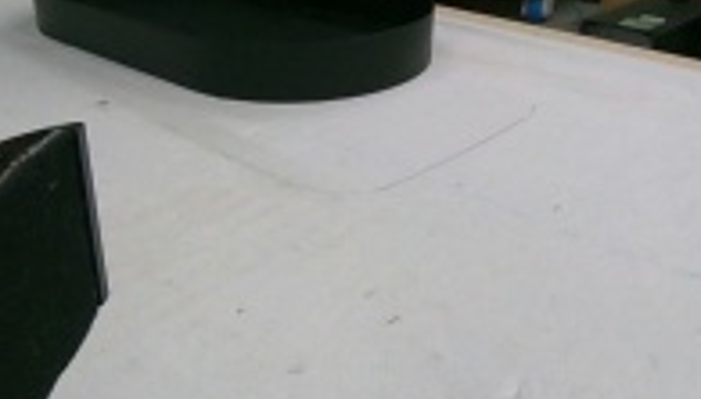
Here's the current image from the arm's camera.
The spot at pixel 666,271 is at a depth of 24.0 centimetres.
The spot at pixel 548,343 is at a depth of 21.2 centimetres.
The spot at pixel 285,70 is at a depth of 37.2 centimetres.
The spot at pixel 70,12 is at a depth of 45.7 centimetres.
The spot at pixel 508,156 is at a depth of 32.0 centimetres.
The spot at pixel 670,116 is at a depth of 35.3 centimetres.
